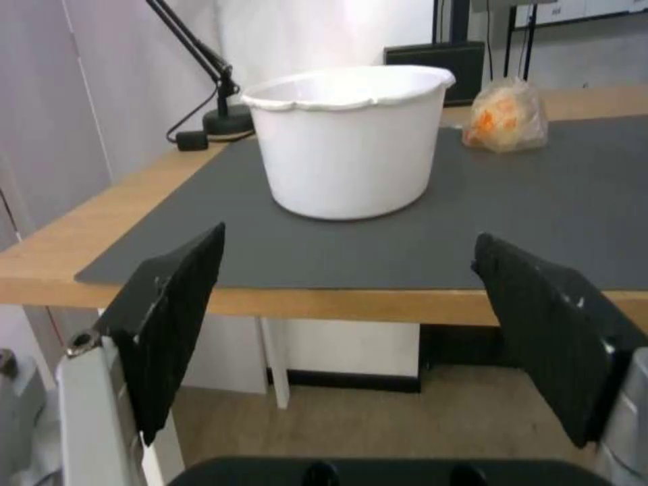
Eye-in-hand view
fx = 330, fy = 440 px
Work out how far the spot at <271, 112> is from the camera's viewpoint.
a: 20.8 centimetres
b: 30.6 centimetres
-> b
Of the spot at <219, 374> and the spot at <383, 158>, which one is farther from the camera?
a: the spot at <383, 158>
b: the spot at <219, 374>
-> b
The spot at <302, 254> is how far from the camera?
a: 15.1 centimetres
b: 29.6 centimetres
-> b
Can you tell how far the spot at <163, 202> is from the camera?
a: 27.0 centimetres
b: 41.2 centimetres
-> b
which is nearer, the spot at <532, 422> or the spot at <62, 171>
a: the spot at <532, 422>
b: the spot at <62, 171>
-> b
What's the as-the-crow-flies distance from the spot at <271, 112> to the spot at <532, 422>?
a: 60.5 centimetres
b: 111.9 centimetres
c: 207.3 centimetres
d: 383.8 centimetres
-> b
